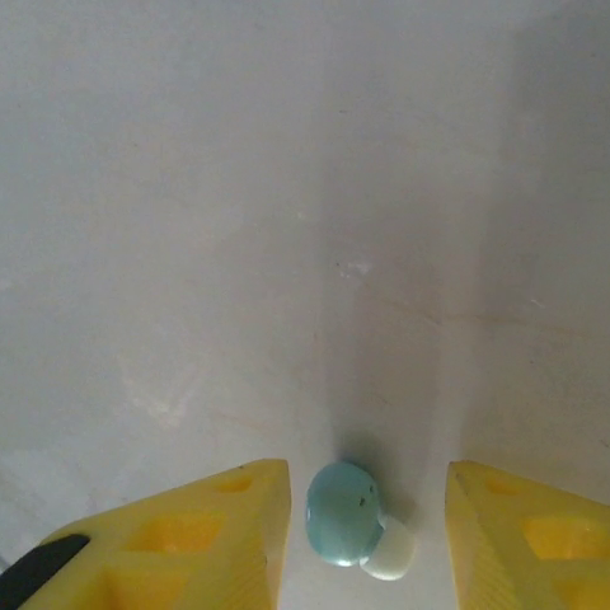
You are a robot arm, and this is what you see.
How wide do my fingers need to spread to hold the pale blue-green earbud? 1.6 centimeters
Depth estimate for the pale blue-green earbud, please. 9.6 centimeters
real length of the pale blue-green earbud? 2.6 centimeters
